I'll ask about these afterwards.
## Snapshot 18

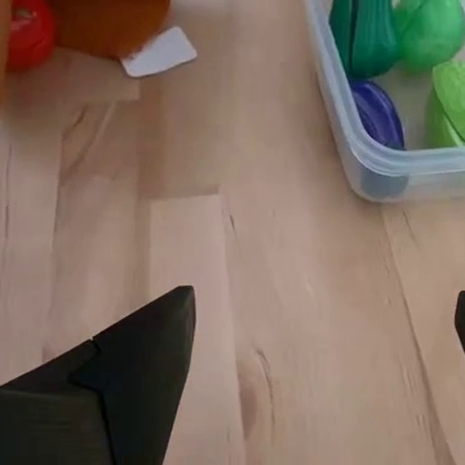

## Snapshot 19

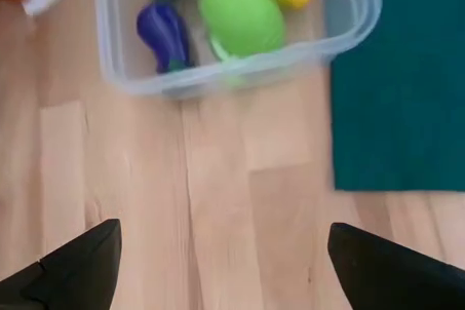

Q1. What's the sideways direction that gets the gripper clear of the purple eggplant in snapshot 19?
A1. right

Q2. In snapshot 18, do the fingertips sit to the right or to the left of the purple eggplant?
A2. left

